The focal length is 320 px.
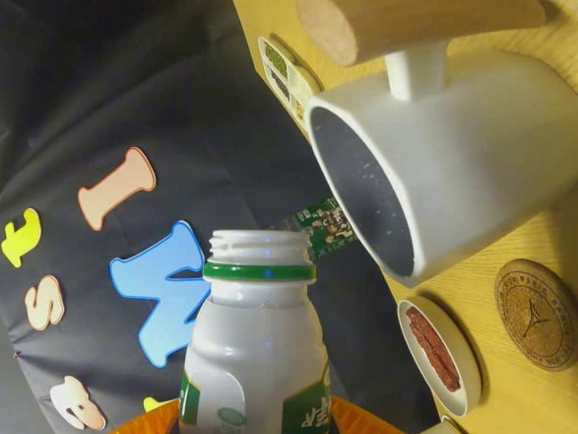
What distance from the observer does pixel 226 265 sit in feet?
0.33

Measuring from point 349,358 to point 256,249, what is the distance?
0.68 meters

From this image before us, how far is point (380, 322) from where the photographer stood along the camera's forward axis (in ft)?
2.22

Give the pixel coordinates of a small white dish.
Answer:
(440, 356)

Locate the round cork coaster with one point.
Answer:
[540,314]

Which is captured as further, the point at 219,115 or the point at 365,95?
the point at 219,115

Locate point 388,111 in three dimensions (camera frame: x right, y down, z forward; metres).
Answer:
(0.023, -0.029, 0.070)

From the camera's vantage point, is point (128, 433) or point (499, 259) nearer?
point (128, 433)

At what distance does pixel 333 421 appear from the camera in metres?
0.10

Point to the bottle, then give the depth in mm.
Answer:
(253, 395), 84 mm

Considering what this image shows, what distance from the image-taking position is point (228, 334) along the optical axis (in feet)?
0.30

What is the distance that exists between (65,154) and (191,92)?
0.50 metres

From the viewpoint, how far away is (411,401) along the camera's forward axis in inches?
23.47

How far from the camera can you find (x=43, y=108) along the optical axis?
0.80 metres

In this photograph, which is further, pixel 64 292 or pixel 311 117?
pixel 64 292

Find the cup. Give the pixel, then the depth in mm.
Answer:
(455, 163), 69 mm

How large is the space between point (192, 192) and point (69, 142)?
0.54 m

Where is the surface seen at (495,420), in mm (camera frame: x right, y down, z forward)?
(251, 246, 239)

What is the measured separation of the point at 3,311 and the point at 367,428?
4.695 feet

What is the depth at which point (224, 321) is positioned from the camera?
95 millimetres

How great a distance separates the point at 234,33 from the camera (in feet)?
2.96
